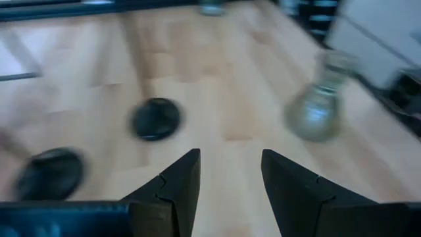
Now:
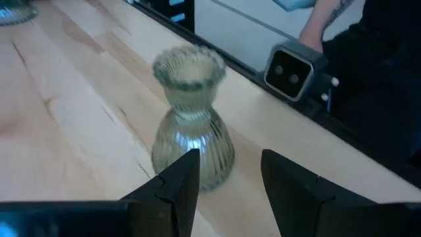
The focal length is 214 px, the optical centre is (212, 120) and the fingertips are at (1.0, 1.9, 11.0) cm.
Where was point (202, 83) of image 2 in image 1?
[345, 69]
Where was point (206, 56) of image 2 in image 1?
[349, 59]
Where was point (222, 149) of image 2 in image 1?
[333, 123]
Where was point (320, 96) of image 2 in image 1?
out of view
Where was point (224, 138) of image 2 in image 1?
[337, 118]
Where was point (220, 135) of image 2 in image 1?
[337, 113]
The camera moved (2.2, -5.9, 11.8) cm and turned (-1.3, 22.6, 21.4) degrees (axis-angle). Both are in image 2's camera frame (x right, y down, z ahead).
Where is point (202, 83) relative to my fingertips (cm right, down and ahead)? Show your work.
Same point in image 1: (345, 69)
Lens distortion: small
Corrected for the turn = (345, 69) rotated by (1.3, -22.6, -21.4) degrees = (225, 45)
Shift in y = 45 - 83 = -38 px
Pixels from centre = 45 - 120 = -75 px
Depth = (focal length * move down - pixels from centre * move ahead) / shift = (214 * (-5.9) - (-75) * 11.8) / (-38) = (-1262.6 - (-885)) / (-38) = -377.6 / (-38) = 9.9 cm
Right of the camera = (x - centre x) * depth / focal length = (202 - 212) * 9.9 / 214 = -0.5 cm
Down from the camera = (y - centre y) * depth / focal length = (83 - 120) * 9.9 / 214 = -1.7 cm
From the fingertips = (right, down, depth) - fingertips = (-0.5, -1.7, 9.9) - (1.0, 1.9, 11.0) = (-1.5, -3.6, -1.1) cm
Is that point where the fingertips would close? no
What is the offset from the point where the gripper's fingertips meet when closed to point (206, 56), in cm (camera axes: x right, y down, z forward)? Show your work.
Same point in image 1: (349, 59)
Lens distortion: small, but the parallax is too slight for a reliable depth
Depth: about 12.2 cm
Right of the camera = (x - centre x) * depth / focal length = (206 - 212) * 12.2 / 214 = -0.3 cm
Down from the camera = (y - centre y) * depth / focal length = (56 - 120) * 12.2 / 214 = -3.6 cm
From the fingertips = (right, down, depth) - fingertips = (-0.3, -3.6, 12.2) - (1.0, 1.9, 11.0) = (-1.3, -5.5, 1.2) cm
Is that point where the fingertips would close? no
